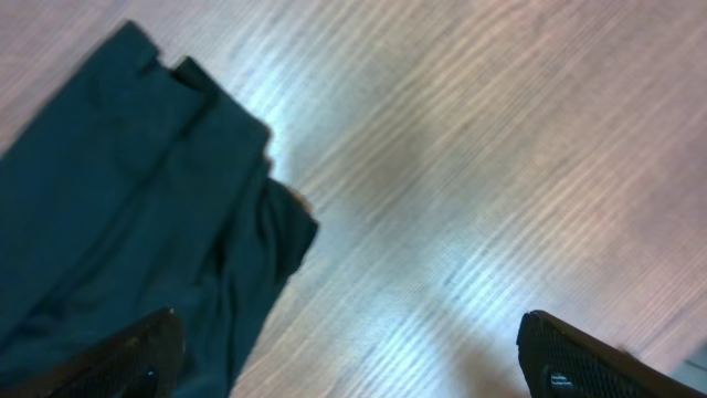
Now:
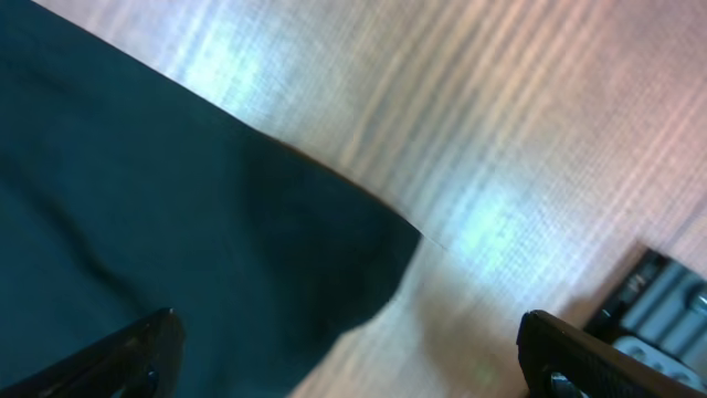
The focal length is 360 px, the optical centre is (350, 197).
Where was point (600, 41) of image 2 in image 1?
[623, 228]
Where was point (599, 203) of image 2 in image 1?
[604, 317]
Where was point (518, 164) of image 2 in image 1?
[564, 284]
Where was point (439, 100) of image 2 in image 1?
[529, 240]
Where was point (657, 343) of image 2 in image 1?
out of view
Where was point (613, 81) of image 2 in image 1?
[626, 250]
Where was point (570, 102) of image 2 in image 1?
[600, 256]
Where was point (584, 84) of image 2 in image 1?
[610, 249]
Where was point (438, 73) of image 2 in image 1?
[532, 226]
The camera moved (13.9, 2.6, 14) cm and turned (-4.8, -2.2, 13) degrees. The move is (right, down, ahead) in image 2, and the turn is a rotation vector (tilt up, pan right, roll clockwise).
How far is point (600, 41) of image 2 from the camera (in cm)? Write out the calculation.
In image 1: (623, 228)
Lens distortion: small
With the camera's turn undone = (623, 228) rotated by (4.8, 2.2, -13) degrees = (643, 133)
Disparity in y = 133 − 41 = 92 px
Pixels from centre = 133 − 197 = -64 px
Depth = (focal length × move down − pixels from centre × move ahead) ÷ disparity = (360 × 2.6 − (-64) × 14) ÷ 92 = (936 − (-896)) ÷ 92 = 1832 ÷ 92 = 19.9 cm
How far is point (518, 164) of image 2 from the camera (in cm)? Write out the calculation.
In image 1: (564, 284)
Lens distortion: small
With the camera's turn undone = (564, 284) rotated by (4.8, 2.2, -13) degrees = (592, 202)
Disparity in x = 592 − 518 = 74 px
Pixels from centre = 592 − 350 = 242 px
Depth = (focal length × move right − pixels from centre × move ahead) ÷ disparity = (360 × 13.9 − 242 × 14) ÷ 74 = (5004 − 3388) ÷ 74 = 1616 ÷ 74 = 21.8 cm
